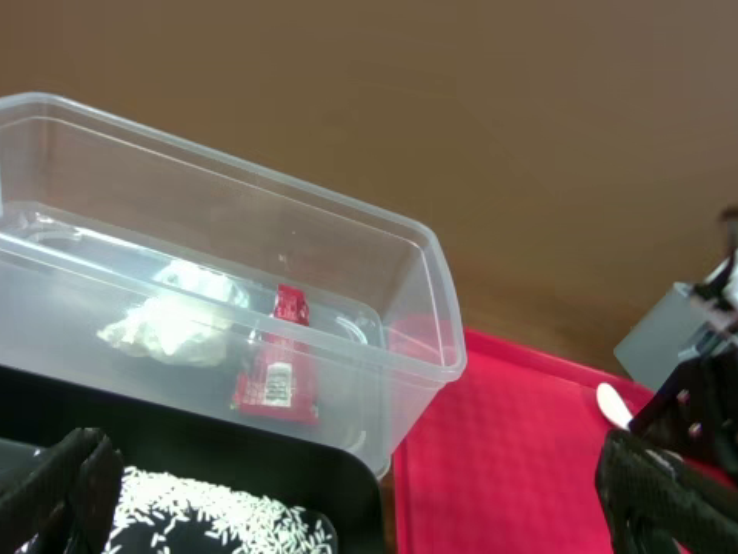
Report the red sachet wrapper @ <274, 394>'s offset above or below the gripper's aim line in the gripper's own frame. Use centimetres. Go 9.7 centimetres down.
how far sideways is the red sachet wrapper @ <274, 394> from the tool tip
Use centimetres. It comes to 4.4 centimetres to the left.
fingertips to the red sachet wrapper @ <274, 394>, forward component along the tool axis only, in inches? Around 5.4 inches forward.
